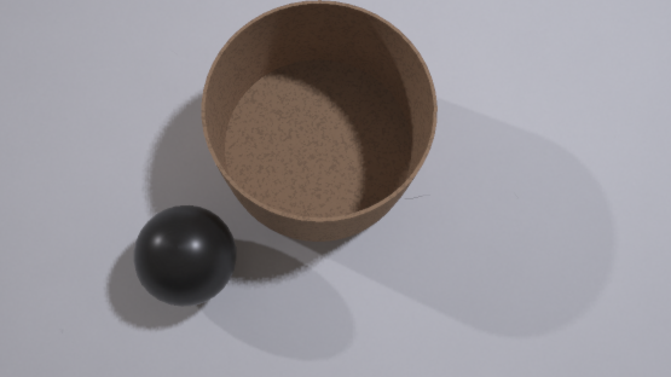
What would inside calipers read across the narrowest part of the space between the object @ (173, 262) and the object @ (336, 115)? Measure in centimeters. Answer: 1.0 cm
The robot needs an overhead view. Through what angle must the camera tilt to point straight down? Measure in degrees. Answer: 14°
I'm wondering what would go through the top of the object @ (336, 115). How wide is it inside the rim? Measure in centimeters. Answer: 8.5 cm
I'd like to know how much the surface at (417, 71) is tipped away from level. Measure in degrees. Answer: 89°
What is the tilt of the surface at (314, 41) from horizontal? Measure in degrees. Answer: 88°
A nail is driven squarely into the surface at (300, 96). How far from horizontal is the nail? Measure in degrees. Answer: 90°
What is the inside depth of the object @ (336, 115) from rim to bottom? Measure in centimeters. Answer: 4.7 cm
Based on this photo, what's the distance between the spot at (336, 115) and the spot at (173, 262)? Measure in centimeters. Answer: 10.0 cm
